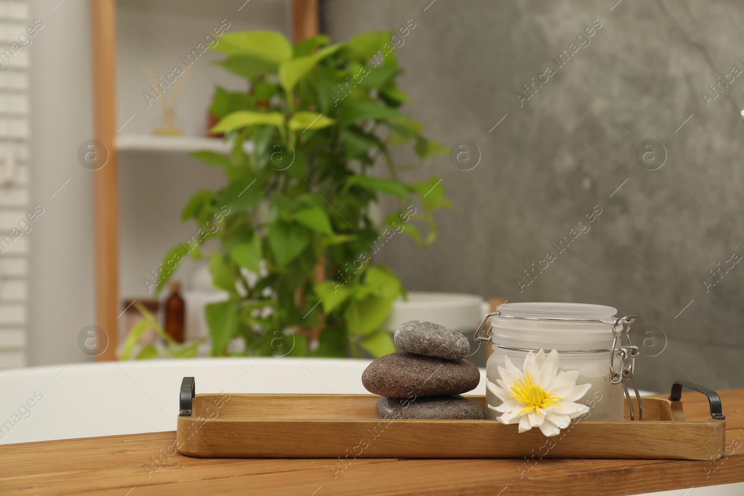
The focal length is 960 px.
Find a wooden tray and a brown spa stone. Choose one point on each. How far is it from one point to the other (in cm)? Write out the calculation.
Wooden tray: pixel (426, 437), depth ≈ 68.8 cm
Brown spa stone: pixel (418, 376), depth ≈ 72.5 cm
Gap in the image plane ≈ 3.9 cm
Depth gap = 72.5 − 68.8 = 3.7 cm
Distance = √(gap in the image plane² + depth gap²) = √(3.9² + 3.7²) = 5.4 cm
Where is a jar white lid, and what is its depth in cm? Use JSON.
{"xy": [559, 311], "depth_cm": 73.0}
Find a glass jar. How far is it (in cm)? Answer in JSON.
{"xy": [563, 340], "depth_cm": 71.0}
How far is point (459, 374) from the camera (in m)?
0.73
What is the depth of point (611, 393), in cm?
72.2
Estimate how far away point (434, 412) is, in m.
0.72
